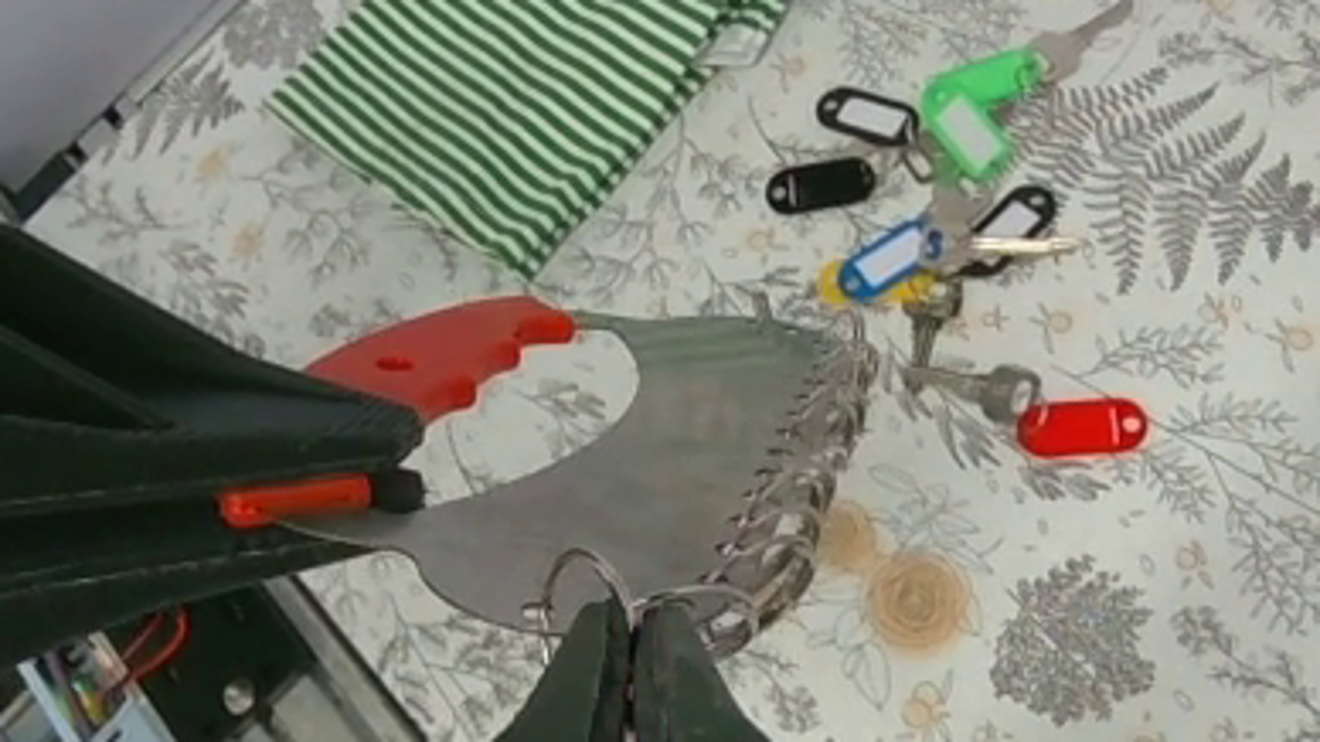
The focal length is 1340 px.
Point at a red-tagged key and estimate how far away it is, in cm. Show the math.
Pixel: (1059, 427)
Endpoints: (1018, 433), (1147, 423)
Size in pixels = sqrt((1147 - 1018)**2 + (433 - 423)**2) = 129 px
True size ~ 4.8 cm
Depth = focal length * true size / size in pixels = 1340 * 4.8 / 129 = 49.9 cm
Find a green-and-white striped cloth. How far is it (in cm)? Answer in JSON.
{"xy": [522, 56], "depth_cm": 64.9}
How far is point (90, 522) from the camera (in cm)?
17.5
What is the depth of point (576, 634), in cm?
13.2
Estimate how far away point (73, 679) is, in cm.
62.1
